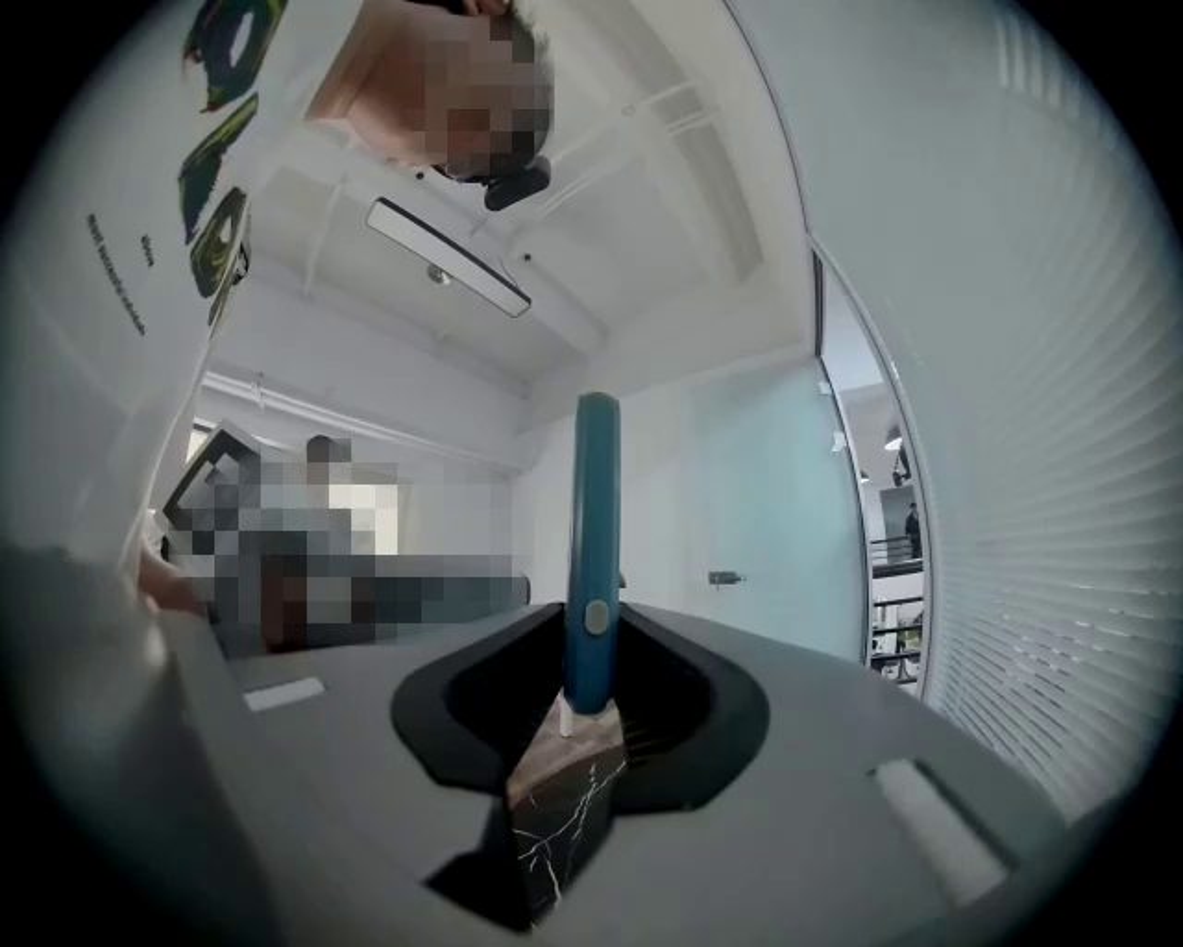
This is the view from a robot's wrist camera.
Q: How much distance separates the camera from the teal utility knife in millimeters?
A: The depth is 88 millimetres.
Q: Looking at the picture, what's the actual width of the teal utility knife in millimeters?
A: Looks like 16 millimetres.
